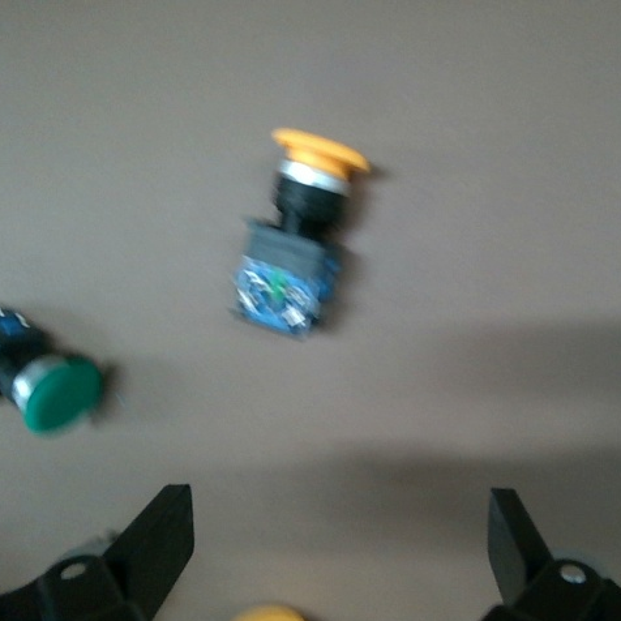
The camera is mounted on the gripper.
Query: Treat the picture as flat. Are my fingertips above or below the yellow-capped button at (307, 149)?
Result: Below.
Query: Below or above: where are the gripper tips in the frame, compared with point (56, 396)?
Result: Below.
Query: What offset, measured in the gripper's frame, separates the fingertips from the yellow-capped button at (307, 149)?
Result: 1.7cm left; 12.0cm up; 5.0cm forward.
